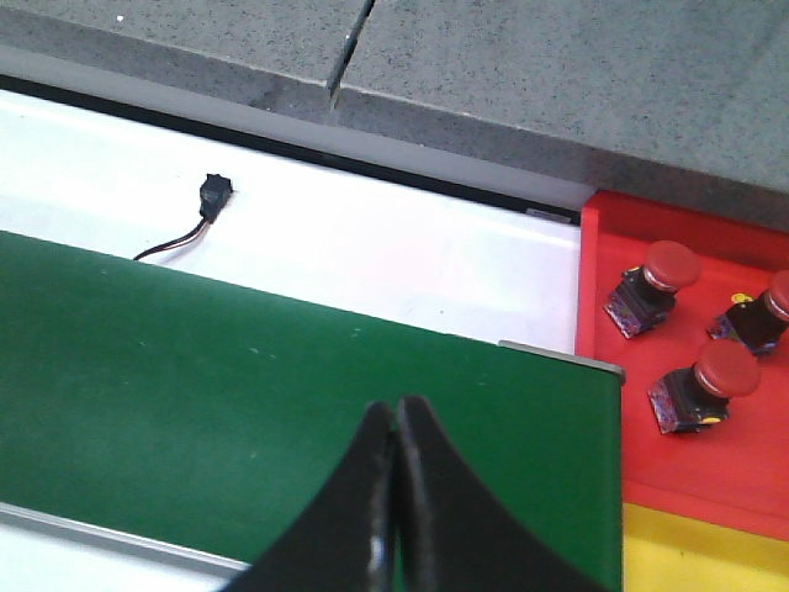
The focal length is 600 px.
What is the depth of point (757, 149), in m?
0.46
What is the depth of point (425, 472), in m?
0.09
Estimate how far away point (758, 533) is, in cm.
35.6
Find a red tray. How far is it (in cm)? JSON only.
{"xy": [721, 475], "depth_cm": 40.7}
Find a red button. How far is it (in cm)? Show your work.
Location: (727, 369)
Opposite edges: (719, 396), (738, 341)
Span in the image = sqrt((738 - 719)^2 + (396 - 341)^2) = 58 px
Real span ≈ 3.8 cm
Distance from the camera = focal length * real span / span in the image = 600 * 3.8 / 58 = 39.3 cm
